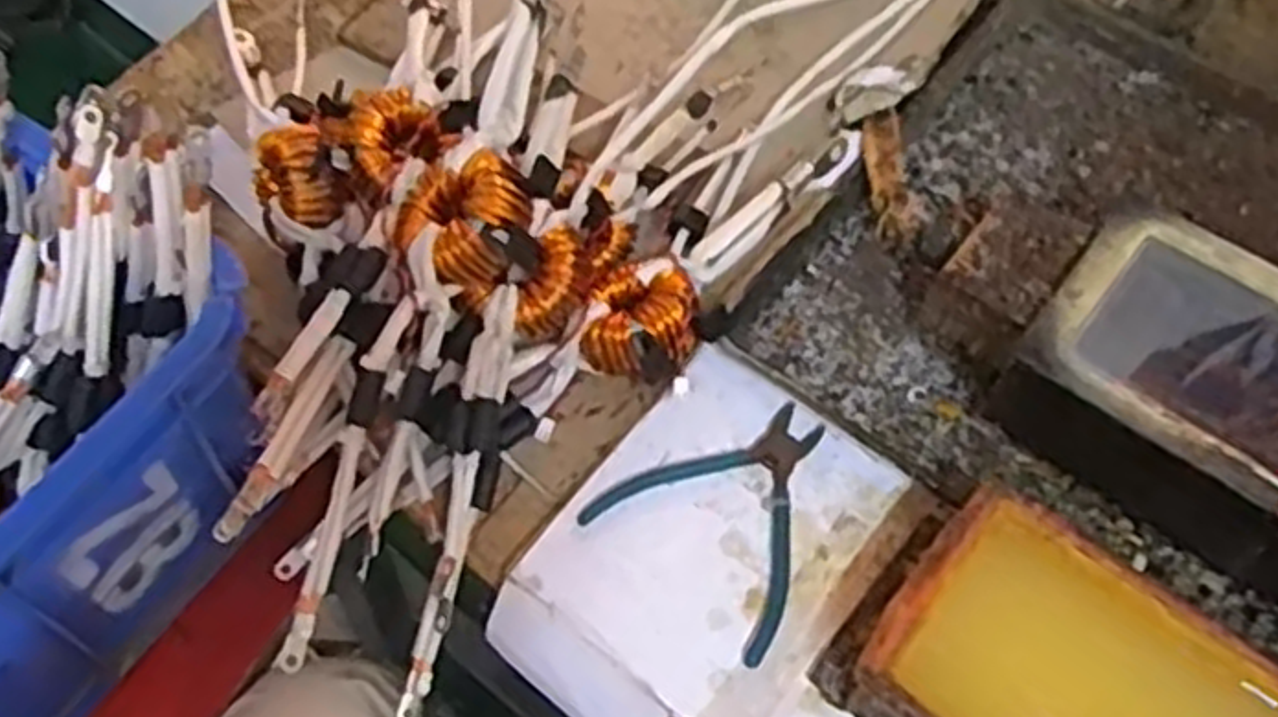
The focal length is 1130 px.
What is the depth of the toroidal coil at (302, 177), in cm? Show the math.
Edge pixels: (306, 120), (306, 230)
Physical size ~ 7.0 cm
Size in the image = 230 - 120 = 110 px
Depth = focal length * physical size / size in the image = 1130 * 7.0 / 110 = 71.9 cm
